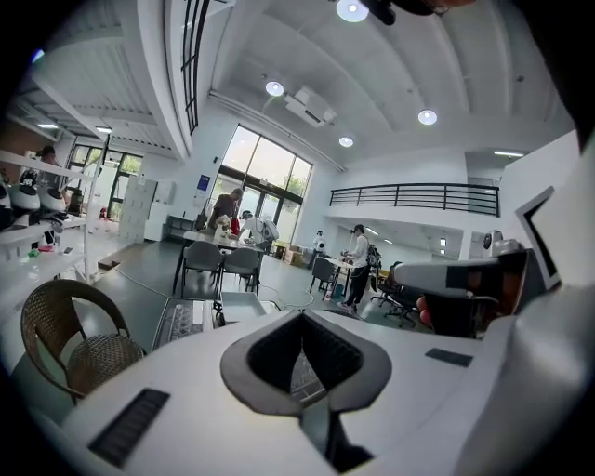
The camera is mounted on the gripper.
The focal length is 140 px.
- Work out how far the spot at x=360, y=276 is from the camera's viewpoint. (Unit: centimetres)
- 253cm
- Camera distance of the spot at x=365, y=143? (Unit: centimetres)
- 495cm
- how far between the spot at x=360, y=276 and the spot at x=325, y=136
(Unit: centimetres)
- 592cm
- Depth reading at the spot at x=343, y=122? (Unit: centimetres)
- 425cm
- At what distance from the camera does the spot at x=322, y=203 appear? (Unit: centimetres)
- 632cm
- Distance, the spot at x=366, y=152 to the spot at x=365, y=143? (Unit: centimetres)
- 37cm
- I want to know how far the spot at x=325, y=136 is from the camera. (Unit: centimetres)
- 527cm
